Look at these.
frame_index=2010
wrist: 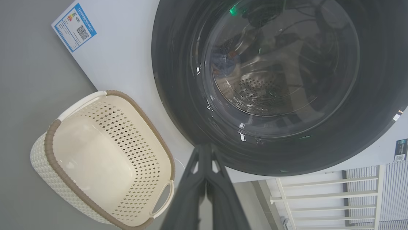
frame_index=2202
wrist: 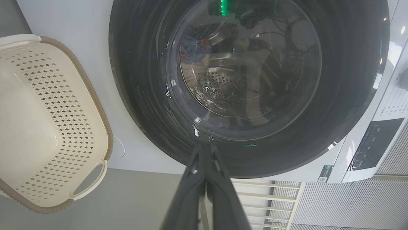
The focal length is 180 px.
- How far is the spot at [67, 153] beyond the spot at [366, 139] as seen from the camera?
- Something like 0.100m.
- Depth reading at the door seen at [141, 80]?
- Maybe 0.343m.
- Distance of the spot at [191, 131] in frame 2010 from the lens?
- About 0.414m.
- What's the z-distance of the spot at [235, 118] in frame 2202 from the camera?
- The spot at [235, 118] in frame 2202 sits about 0.401m away.
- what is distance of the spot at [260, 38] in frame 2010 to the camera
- Somewhere near 0.338m.
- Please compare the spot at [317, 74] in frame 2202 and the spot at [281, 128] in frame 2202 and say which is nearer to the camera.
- The spot at [317, 74] in frame 2202, I think.
